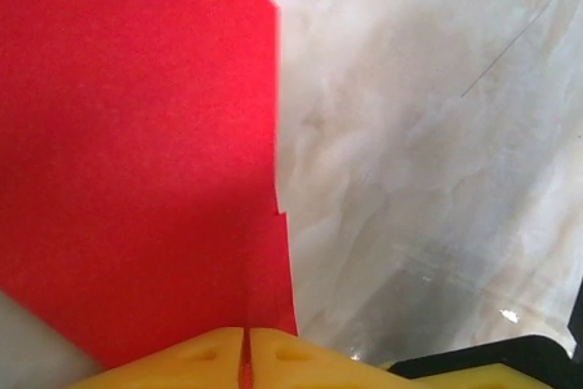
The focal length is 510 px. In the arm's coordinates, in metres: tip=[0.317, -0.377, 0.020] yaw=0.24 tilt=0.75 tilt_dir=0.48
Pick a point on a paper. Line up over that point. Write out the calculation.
Paper: at (58, 84)
Spot straight below the gripper: (239, 346)
Gap right in the picture: about -0.029 m
Gap up in the picture: about 0.051 m
Picture right, in the arm's axes = (cos(yaw), sin(yaw)) = (cos(0.24), sin(0.24)) = (0.971, 0.238)
Picture up, in the arm's axes = (-sin(yaw), cos(yaw)) = (-0.238, 0.971)
Move = gap right * picture right + gap up * picture up = -0.029 * (0.971, 0.238) + 0.051 * (-0.238, 0.971) = (-0.040, 0.043) m
New position = tip + move = (0.317, -0.377) + (-0.040, 0.043) = (0.277, -0.334) m
Length of the move = sqrt((-0.040)^2 + 0.043^2) = 0.059 m
Lined up to begin with (within 0.02 m)? 0.059 >= 0.02, so no
